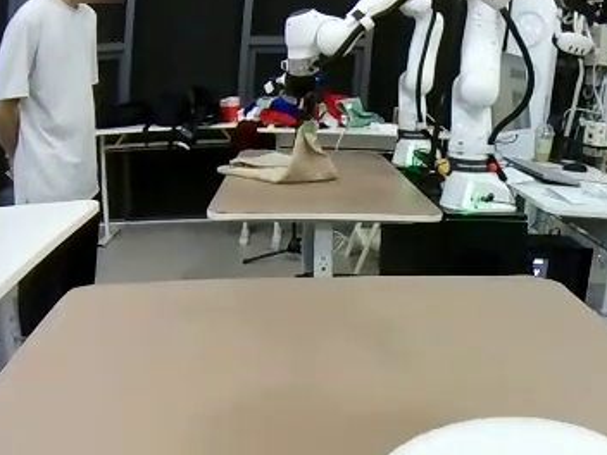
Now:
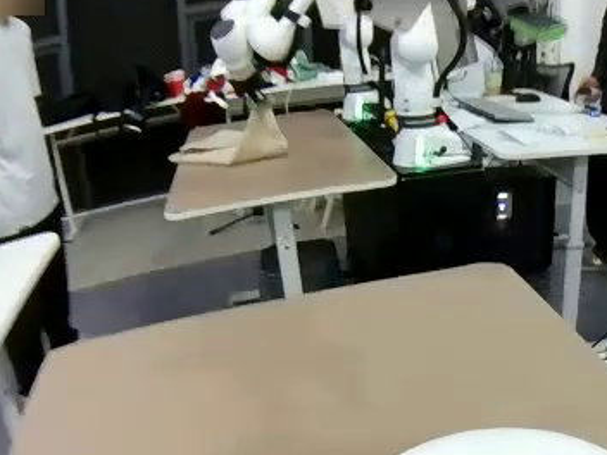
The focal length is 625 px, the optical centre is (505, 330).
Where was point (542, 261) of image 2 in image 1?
hidden
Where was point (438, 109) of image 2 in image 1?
[491, 156]
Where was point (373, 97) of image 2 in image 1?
[425, 146]
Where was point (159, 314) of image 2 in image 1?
hidden
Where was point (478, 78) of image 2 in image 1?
[528, 143]
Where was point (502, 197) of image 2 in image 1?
[538, 263]
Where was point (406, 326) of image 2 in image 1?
[450, 314]
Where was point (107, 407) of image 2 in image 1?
[124, 339]
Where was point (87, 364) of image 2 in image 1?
[110, 302]
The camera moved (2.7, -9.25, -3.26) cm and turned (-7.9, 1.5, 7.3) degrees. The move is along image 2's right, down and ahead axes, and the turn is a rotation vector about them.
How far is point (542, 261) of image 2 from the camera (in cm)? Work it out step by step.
Match in image 1: hidden, so can't triangulate
Estimated depth ≈ 280.6 cm
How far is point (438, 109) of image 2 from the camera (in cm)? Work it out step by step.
Match in image 1: (491, 156)
Lens distortion: too large to triangulate
Estimated depth ≈ 165.9 cm
